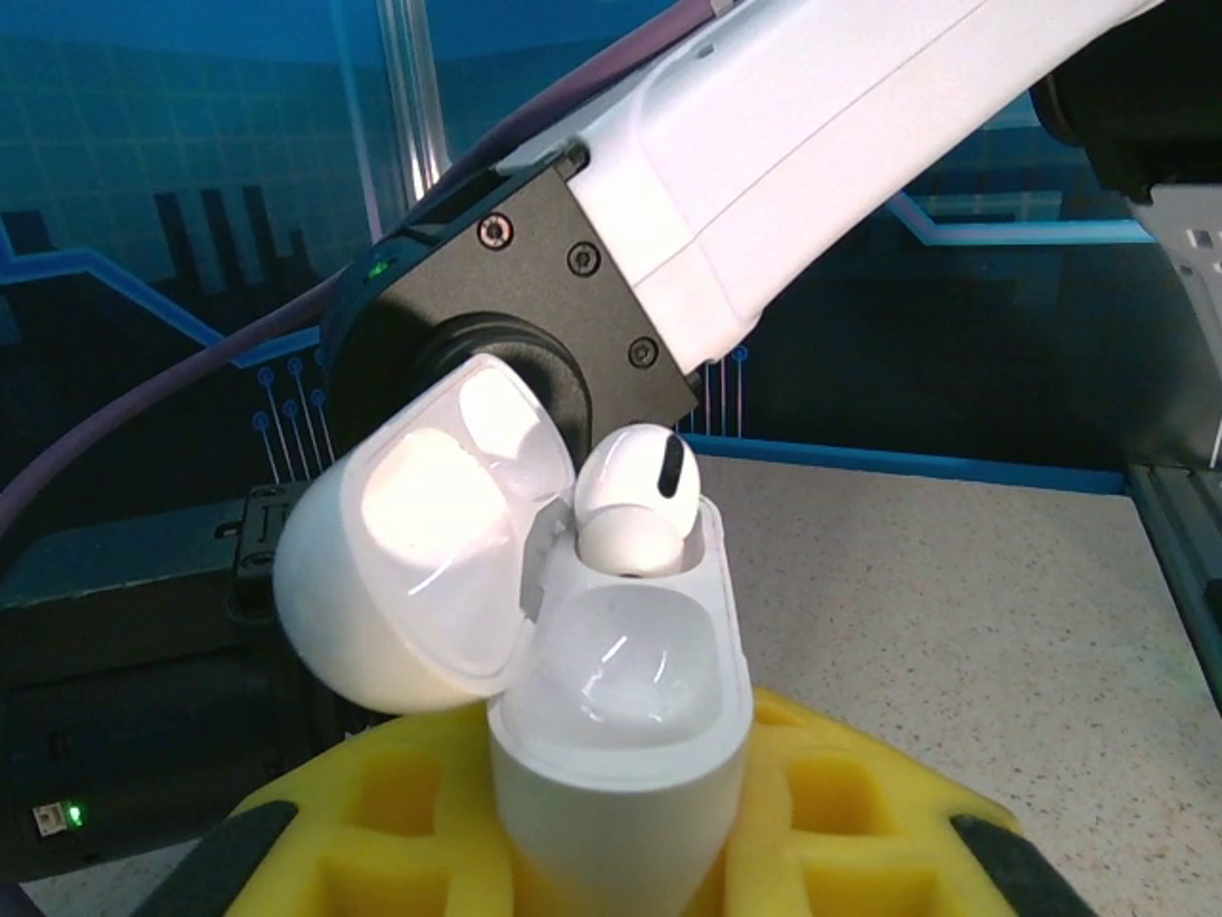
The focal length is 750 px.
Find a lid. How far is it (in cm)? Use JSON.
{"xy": [409, 606], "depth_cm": 5.4}
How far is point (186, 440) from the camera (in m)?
0.641
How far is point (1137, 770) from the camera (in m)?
0.356
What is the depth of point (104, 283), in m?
0.569
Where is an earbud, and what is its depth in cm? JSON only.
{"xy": [638, 482], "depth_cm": 8.3}
